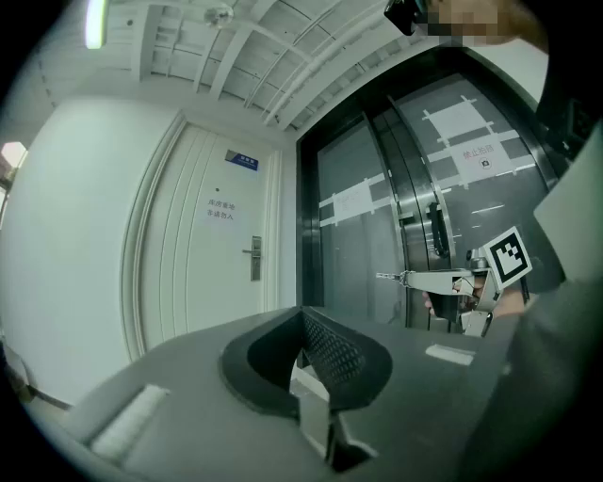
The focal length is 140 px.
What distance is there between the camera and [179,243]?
0.726m

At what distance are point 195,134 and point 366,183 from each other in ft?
4.657

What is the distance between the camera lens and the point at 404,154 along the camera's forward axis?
2.390 ft

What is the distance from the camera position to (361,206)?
977 mm

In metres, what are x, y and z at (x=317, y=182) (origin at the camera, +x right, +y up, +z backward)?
(0.148, 0.571, -1.366)

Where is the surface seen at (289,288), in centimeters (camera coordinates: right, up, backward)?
(-11.3, -41.9, -115.6)

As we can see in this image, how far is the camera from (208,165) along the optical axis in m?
0.901

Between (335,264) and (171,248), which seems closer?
(171,248)

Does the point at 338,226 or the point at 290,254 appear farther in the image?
the point at 290,254

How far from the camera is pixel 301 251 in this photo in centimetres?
121.8

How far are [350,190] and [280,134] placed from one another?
1.108 metres

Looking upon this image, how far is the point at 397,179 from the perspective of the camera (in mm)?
767

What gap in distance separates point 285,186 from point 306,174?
0.993ft

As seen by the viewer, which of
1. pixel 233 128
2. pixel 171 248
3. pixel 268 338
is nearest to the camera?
pixel 268 338

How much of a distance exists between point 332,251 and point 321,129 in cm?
138.5

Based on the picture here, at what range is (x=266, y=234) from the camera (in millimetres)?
1113

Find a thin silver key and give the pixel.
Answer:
(391, 277)

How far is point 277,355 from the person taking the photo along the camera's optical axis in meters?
0.074
